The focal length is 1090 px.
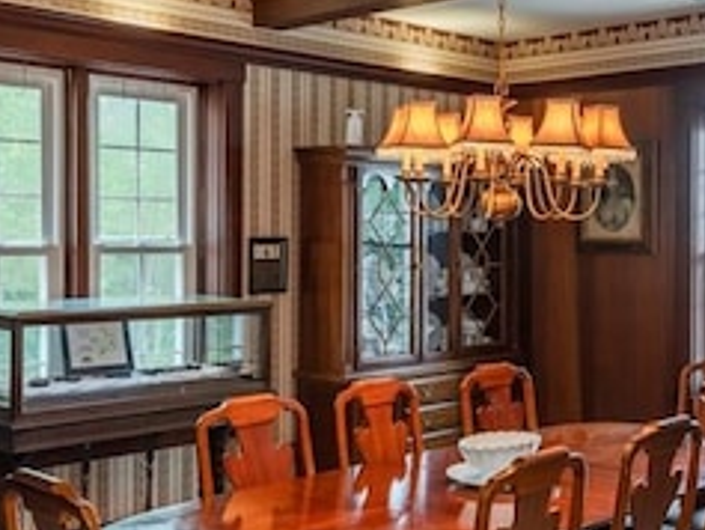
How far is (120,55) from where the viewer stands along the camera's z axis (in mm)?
5013

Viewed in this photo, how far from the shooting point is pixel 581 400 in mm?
6286

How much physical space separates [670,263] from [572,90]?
1206 mm

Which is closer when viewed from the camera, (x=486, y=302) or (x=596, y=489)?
(x=596, y=489)

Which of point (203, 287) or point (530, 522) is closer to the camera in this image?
point (530, 522)

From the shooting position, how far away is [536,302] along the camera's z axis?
6.47 meters

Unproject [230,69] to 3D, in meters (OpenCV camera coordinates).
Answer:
(-0.58, -0.95, 5.41)

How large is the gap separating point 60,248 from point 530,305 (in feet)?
9.23

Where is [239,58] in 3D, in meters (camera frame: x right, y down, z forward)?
(-0.54, -1.01, 5.44)

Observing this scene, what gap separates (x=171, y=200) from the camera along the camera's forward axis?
5.37 m

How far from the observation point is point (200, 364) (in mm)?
5001

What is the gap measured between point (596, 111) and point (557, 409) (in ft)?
10.9

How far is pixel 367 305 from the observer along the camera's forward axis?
5.62 meters

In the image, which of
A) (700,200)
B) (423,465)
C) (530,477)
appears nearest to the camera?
(530,477)

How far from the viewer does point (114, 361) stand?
4.72 m

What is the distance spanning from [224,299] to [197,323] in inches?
11.9

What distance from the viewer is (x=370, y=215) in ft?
18.4

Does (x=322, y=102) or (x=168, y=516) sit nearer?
(x=168, y=516)

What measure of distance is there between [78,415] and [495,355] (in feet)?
8.62

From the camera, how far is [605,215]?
245 inches

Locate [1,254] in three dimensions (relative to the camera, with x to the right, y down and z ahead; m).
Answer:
(-1.47, -0.04, 4.82)

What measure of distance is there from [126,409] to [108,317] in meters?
0.38

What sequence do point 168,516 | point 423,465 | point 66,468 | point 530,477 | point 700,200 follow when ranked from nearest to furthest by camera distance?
point 530,477, point 168,516, point 423,465, point 66,468, point 700,200
